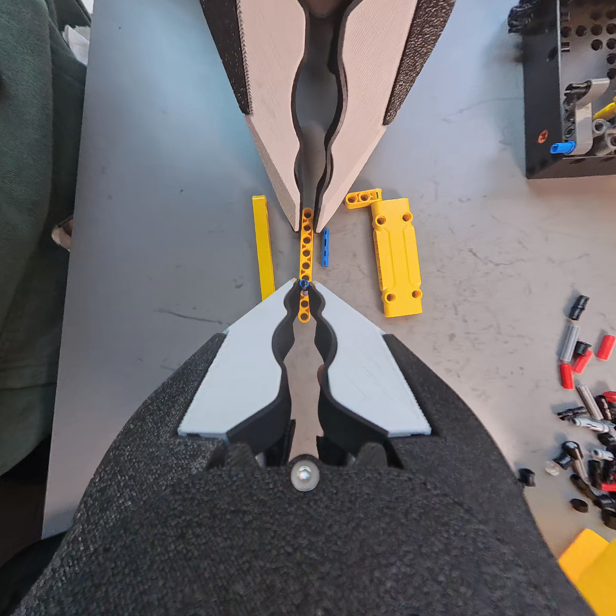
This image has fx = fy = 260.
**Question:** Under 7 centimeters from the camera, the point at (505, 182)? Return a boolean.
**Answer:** False

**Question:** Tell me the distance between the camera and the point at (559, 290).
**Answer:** I'd estimate 16.7 centimeters.

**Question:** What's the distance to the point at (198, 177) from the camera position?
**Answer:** I'd estimate 16.9 centimeters.

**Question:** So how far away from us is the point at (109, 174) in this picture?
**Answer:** 17.0 centimeters from the camera.

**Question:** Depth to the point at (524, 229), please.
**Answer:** 16.7 centimeters, roughly.

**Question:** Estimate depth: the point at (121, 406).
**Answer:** Close to 17.3 centimeters.

